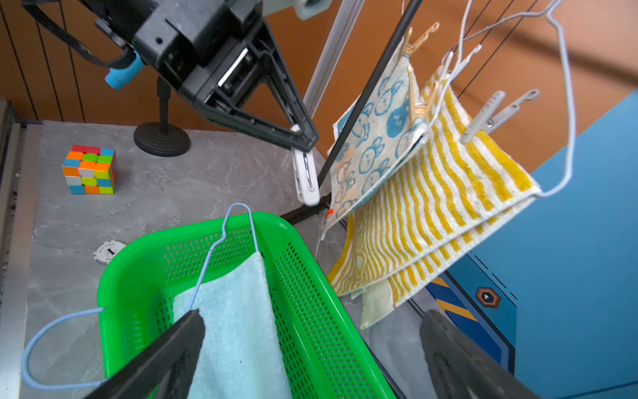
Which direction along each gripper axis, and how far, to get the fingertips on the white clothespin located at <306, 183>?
6 mm to the left, then 21 mm up, then 90 mm forward

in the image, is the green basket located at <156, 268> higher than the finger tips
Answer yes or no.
Yes

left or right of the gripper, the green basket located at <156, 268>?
Left

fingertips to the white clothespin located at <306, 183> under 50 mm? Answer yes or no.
No

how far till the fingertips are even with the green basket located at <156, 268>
170 mm

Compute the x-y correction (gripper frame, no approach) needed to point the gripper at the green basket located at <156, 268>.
218 mm to the left, then 135 mm down

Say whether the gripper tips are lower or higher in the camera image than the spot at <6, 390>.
Higher

